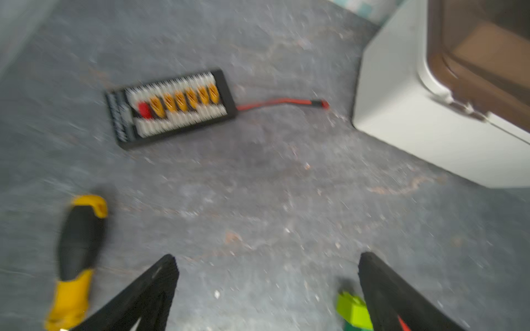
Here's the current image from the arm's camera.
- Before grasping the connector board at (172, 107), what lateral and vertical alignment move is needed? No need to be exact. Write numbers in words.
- Left twelve centimetres, then up four centimetres
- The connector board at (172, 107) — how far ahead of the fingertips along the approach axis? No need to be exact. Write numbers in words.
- Seventeen centimetres
